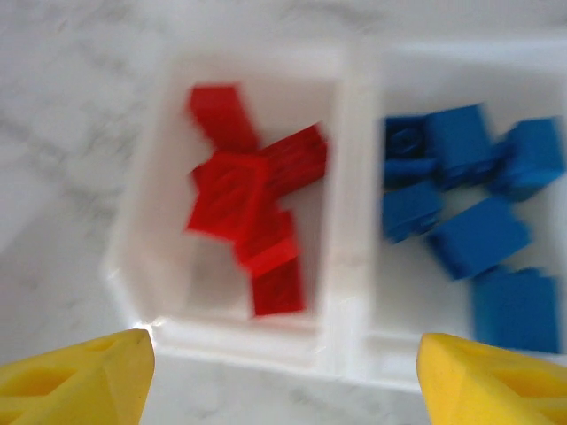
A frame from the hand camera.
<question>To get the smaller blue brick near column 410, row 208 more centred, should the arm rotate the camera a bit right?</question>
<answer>Yes</answer>
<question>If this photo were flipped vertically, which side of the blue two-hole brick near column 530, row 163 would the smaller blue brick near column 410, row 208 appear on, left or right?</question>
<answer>Left</answer>
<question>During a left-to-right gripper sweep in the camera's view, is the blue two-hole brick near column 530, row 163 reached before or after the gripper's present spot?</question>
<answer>After</answer>
